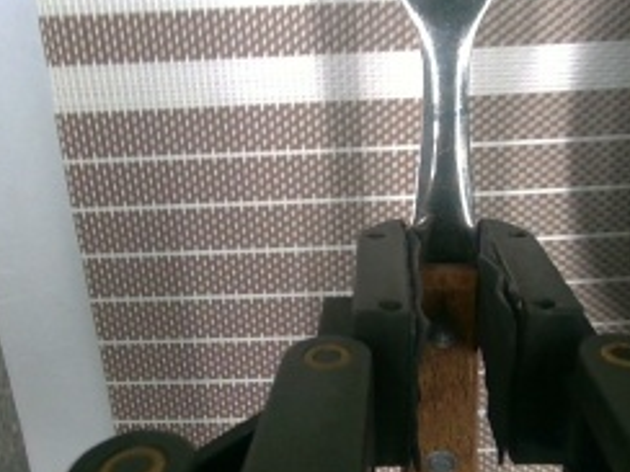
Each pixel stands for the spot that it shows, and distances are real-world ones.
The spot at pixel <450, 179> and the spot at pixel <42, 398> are 14.6cm apart.
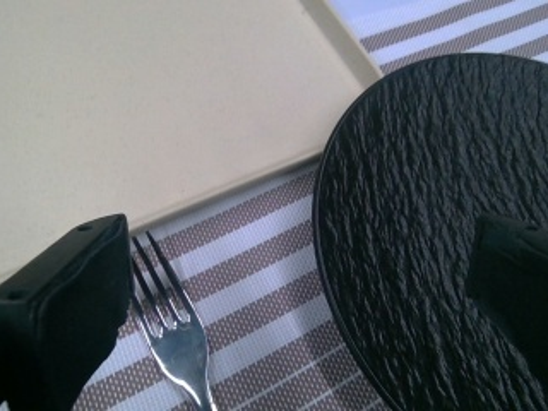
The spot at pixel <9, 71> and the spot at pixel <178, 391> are 18.9cm apart.
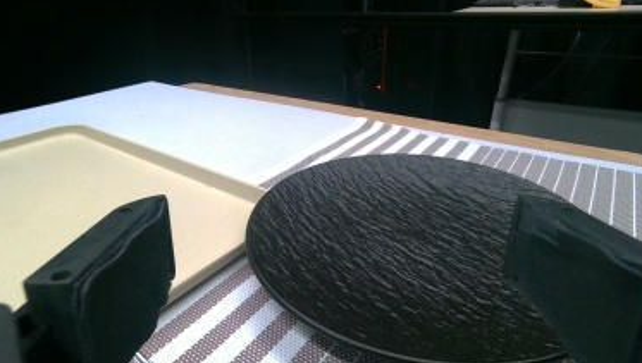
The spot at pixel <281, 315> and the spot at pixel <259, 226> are 6.0cm apart.
